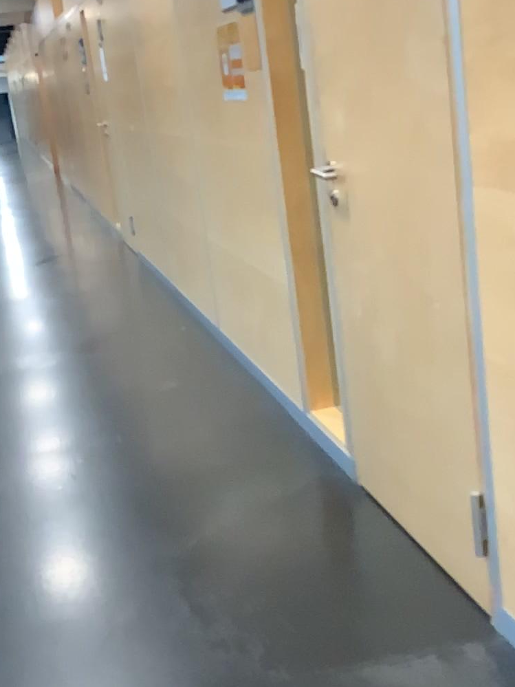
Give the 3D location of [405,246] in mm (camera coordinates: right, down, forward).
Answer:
(371, -245, 2739)

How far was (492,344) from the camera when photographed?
7.75ft

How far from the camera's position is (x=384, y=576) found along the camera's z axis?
9.56 ft

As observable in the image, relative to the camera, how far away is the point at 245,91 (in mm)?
4100

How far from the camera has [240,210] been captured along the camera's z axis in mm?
4437

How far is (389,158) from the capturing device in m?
2.71

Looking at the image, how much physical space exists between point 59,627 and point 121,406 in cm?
188

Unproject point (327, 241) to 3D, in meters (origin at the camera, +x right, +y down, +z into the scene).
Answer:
(0.22, -0.33, 3.46)

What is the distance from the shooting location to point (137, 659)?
266cm

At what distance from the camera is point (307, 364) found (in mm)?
3896

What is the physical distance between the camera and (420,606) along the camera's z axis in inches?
107

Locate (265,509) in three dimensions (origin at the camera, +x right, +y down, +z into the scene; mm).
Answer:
(26, 528, 3460)

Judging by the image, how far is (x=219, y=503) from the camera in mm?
3541
